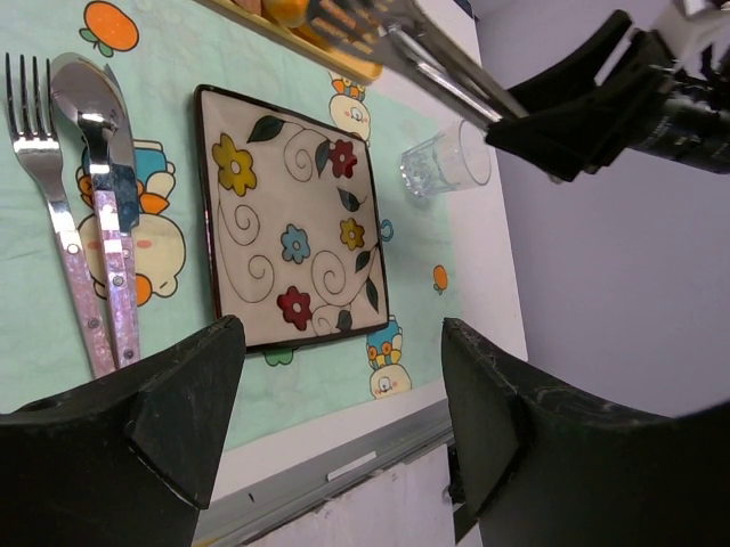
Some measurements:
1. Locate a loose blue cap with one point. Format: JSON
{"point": null}
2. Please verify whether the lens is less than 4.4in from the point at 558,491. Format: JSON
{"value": true}
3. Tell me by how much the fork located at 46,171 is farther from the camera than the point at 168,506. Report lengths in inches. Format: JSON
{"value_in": 6.9}
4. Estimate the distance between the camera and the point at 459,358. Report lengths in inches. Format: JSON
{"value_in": 4.8}
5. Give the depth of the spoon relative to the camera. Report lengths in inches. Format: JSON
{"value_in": 11.2}
